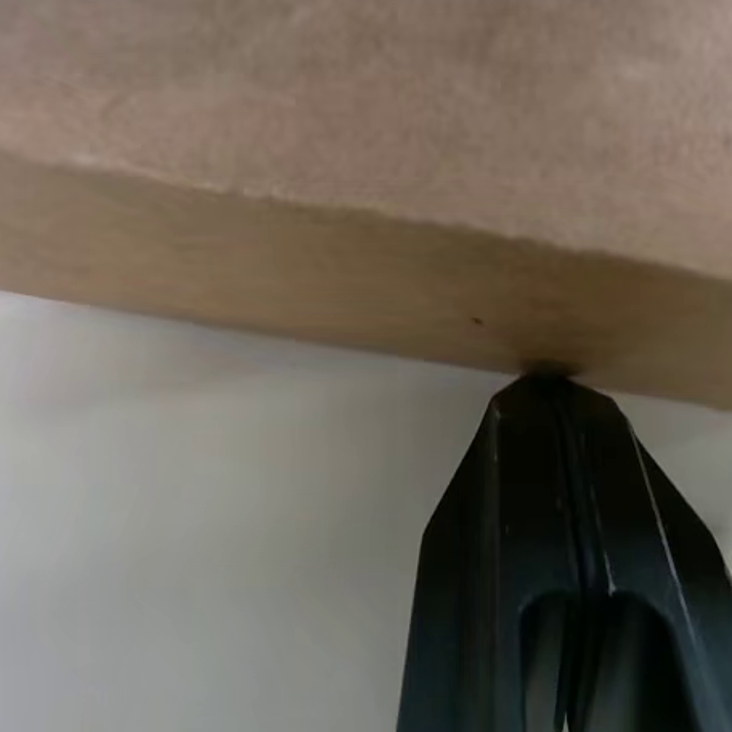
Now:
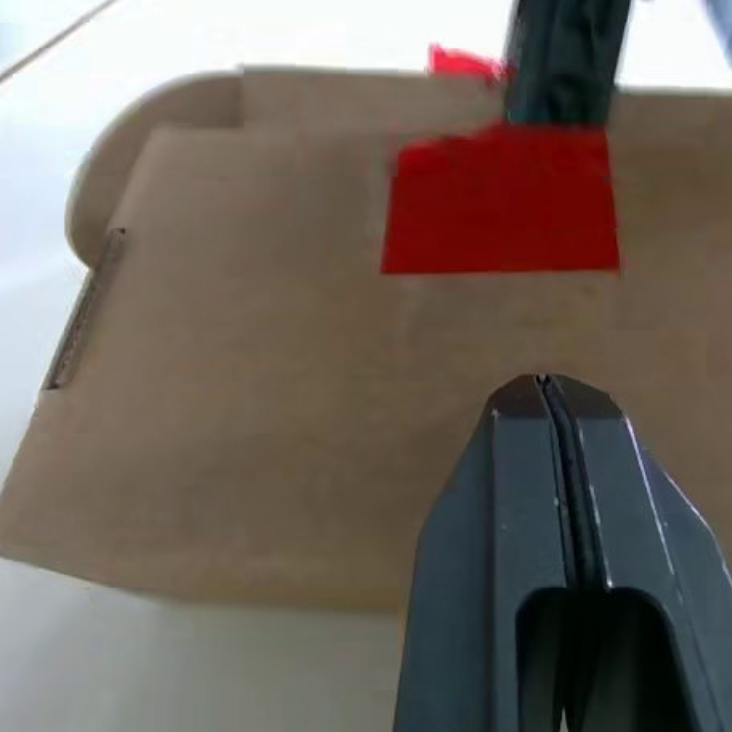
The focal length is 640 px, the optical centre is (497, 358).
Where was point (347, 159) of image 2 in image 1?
out of view
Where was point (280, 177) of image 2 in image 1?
out of view
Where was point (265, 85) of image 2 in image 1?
out of view
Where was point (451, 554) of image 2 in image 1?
on the gripper
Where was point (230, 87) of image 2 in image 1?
out of view
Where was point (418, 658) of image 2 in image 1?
on the gripper
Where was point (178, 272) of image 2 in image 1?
out of view
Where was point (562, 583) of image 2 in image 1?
on the gripper
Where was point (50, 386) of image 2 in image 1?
out of view
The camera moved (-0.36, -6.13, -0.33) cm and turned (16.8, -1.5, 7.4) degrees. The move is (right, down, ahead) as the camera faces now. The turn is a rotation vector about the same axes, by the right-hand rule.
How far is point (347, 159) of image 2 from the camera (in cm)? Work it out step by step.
Match in image 1: out of view, so can't triangulate
Estimated depth ≈ 13.0 cm
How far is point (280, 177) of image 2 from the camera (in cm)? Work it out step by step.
Match in image 1: out of view, so can't triangulate
Estimated depth ≈ 12.9 cm
